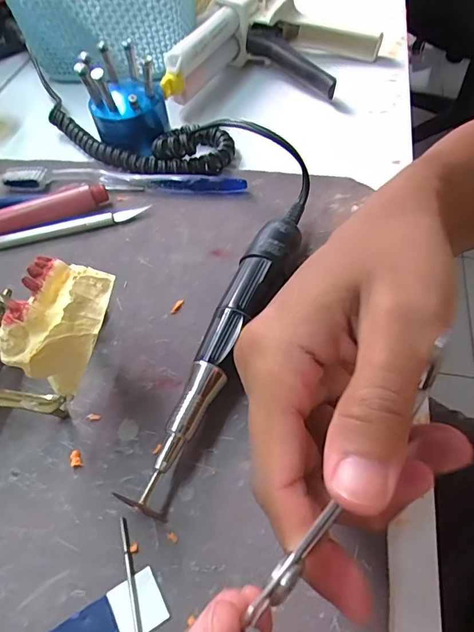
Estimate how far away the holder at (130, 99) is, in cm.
34.8
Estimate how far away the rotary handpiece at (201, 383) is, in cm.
23.6
